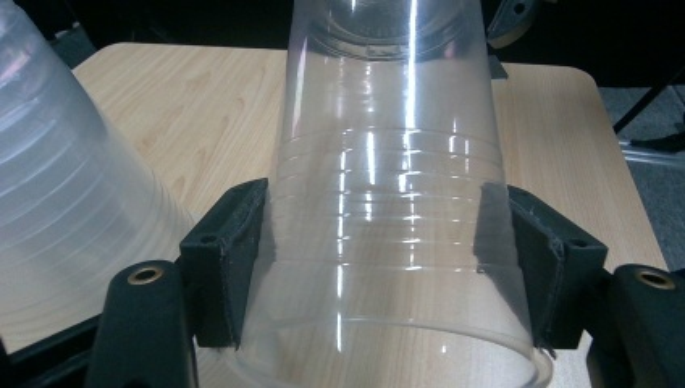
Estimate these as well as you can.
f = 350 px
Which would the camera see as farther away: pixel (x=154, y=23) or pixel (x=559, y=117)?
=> I think pixel (x=154, y=23).
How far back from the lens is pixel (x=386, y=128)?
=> Roughly 2.7 inches from the viewpoint.
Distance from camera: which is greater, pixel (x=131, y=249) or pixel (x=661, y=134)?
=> Pixel (x=661, y=134) is more distant.
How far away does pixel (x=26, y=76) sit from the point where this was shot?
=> Somewhere near 2.6 inches.
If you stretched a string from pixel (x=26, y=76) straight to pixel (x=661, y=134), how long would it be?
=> About 59.2 inches, straight-line.
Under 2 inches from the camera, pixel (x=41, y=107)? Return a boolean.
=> false
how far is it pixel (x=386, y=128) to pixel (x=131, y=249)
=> roughly 2.9 inches
